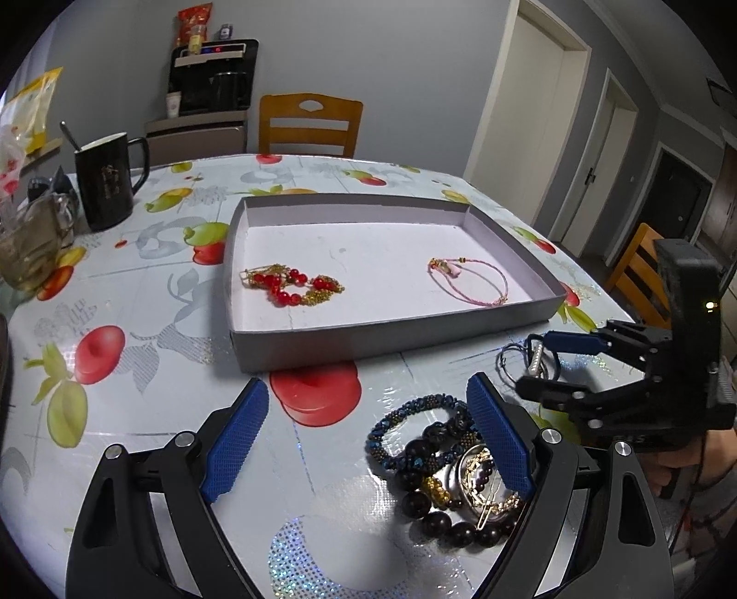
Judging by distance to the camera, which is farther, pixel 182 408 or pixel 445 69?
pixel 445 69

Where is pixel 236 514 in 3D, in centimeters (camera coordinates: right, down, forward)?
(-6.2, 9.8, 9.5)

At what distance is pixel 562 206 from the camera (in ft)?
6.924

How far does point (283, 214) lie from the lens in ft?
0.928

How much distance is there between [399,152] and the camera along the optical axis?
1.383 m

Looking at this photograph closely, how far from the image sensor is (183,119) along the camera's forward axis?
682mm

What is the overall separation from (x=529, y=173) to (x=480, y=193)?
1806 millimetres

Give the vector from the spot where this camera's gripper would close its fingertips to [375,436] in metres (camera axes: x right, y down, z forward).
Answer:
(0.004, 0.035, 0.009)

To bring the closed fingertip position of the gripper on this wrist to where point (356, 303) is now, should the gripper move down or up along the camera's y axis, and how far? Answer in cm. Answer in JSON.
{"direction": "up", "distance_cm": 3.6}

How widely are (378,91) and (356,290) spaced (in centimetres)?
136.8

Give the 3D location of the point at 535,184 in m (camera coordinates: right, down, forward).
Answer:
(1.373, -0.997, 1.897)

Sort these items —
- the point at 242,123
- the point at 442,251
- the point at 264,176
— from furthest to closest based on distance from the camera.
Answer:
the point at 242,123
the point at 264,176
the point at 442,251

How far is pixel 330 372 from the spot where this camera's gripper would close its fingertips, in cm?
4.7

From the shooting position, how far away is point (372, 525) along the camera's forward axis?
10.5cm

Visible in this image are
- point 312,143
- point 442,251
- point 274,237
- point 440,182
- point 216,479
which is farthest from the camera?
point 312,143

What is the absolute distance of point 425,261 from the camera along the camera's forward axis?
11.23 inches

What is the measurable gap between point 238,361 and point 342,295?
0.100 meters

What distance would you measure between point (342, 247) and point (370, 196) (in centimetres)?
7.9

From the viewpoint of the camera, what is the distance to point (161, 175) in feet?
1.256

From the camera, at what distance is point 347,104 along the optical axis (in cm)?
94.4

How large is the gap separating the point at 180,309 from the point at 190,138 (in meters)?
0.933

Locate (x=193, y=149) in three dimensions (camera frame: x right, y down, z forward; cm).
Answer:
(-62.3, -55.0, 75.5)

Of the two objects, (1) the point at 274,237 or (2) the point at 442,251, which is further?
(2) the point at 442,251

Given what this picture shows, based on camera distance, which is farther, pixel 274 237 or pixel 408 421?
pixel 274 237

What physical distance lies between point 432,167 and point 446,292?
4.981ft

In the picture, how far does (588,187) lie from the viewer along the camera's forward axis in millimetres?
2366

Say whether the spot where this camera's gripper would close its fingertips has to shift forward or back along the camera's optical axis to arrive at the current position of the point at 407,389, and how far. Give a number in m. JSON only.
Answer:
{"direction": "forward", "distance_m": 0.041}
